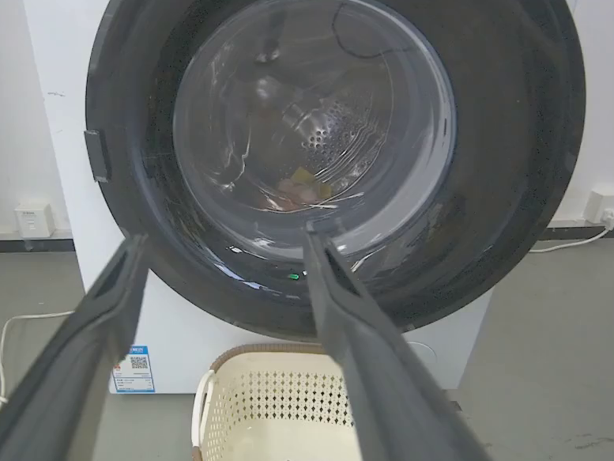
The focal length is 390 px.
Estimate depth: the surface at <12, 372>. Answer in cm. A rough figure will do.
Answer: That's 69 cm.
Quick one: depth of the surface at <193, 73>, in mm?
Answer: Looks like 441 mm.
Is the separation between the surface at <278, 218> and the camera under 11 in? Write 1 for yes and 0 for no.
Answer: 0
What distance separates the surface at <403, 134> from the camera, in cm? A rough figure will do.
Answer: Approximately 52 cm.
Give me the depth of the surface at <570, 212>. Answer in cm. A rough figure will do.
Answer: That's 129 cm.
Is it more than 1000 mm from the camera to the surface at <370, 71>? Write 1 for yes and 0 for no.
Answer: 0
